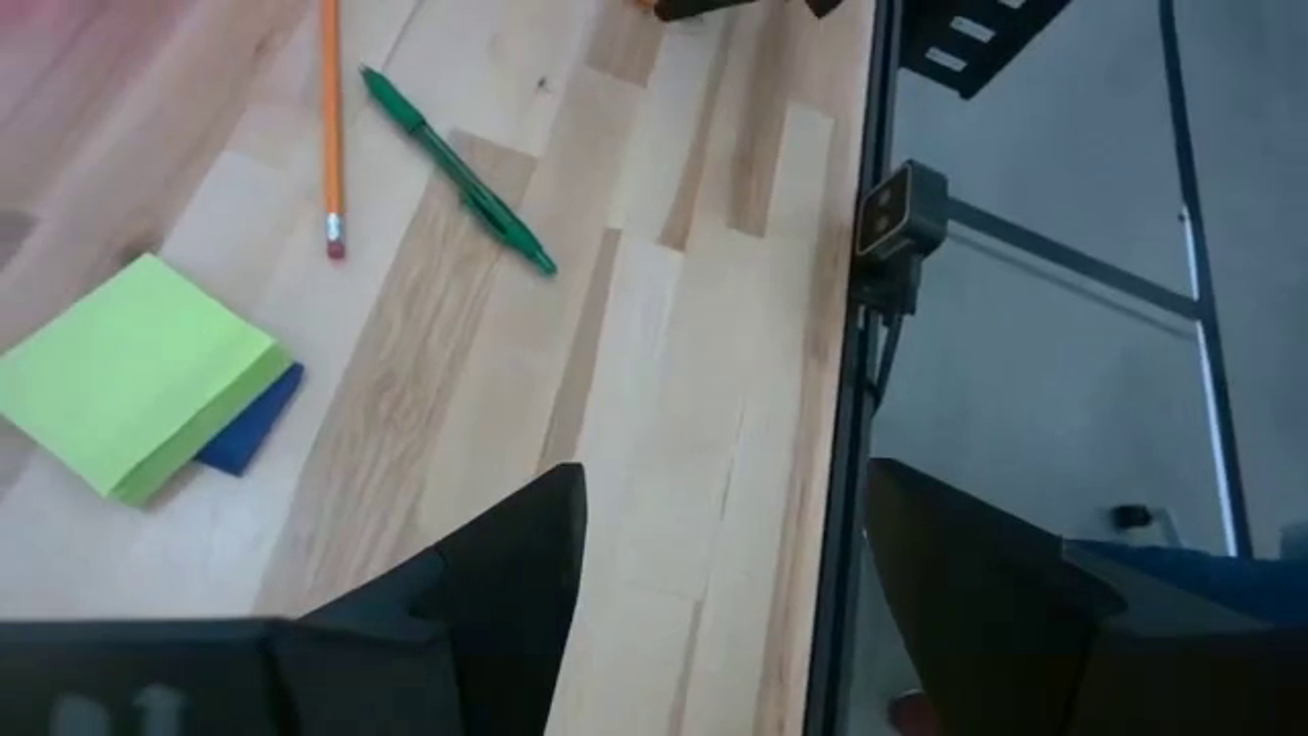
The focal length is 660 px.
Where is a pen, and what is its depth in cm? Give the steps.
Pixel: (487, 207)
Edges: (360, 71), (552, 275)
Apparent size = √((552 − 360)² + (275 − 71)²) = 280 px
Physical size ≈ 14.4 cm
Distance from the camera = focal length × physical size ÷ apparent size = 660 × 14.4 ÷ 280 = 33.9 cm
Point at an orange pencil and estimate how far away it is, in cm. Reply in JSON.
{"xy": [334, 187], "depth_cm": 31.1}
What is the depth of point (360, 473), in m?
0.276
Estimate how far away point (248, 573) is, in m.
0.252
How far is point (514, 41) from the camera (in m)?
0.376
